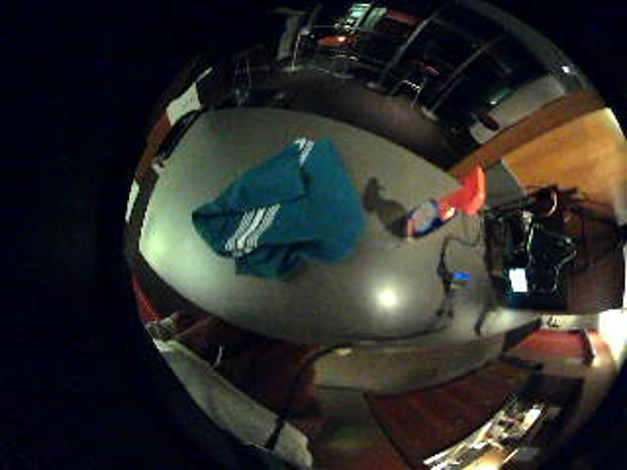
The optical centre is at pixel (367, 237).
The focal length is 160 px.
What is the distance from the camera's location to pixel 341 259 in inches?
13.86

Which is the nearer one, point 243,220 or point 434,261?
point 243,220

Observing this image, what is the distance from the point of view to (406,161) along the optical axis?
50.4cm

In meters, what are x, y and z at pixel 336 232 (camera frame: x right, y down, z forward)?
(-0.069, -0.011, 0.349)

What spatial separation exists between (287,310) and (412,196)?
46.5 cm

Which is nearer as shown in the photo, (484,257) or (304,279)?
(304,279)

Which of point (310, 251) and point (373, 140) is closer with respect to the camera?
point (310, 251)

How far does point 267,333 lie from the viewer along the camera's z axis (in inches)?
11.07

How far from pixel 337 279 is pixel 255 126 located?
1.861ft

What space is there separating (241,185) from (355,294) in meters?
0.392

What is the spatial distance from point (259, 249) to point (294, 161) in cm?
23.0

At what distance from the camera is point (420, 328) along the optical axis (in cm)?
39.5

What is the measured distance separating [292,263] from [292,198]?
14.5cm

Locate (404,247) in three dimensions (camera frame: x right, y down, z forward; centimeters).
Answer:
(10.1, 2.9, 43.1)

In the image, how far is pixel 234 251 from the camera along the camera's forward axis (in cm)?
28.0

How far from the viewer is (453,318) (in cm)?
43.6

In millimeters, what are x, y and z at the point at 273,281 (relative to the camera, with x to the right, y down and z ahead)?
(-215, 100, 317)

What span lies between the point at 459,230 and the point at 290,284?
0.554 metres

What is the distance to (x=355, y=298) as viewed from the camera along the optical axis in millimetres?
363

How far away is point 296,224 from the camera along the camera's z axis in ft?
1.072

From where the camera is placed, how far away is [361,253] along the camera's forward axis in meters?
0.391
